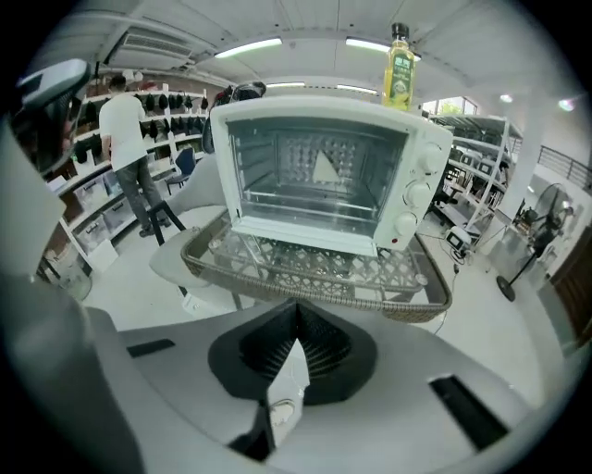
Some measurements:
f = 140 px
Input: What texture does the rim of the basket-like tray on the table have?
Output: The rim has a woven, wicker-like texture.
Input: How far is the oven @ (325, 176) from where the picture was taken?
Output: 39.1 centimetres.
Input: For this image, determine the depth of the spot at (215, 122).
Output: 19.5 centimetres.
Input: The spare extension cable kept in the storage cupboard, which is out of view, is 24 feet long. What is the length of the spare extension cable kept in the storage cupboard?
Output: The spare extension cable is 24 feet long.
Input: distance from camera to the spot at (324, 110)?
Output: 16.4 centimetres.
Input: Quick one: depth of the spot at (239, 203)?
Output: 31.2 centimetres.
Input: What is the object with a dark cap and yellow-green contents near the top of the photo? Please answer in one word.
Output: Bottle
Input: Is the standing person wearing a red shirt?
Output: No, it is white.
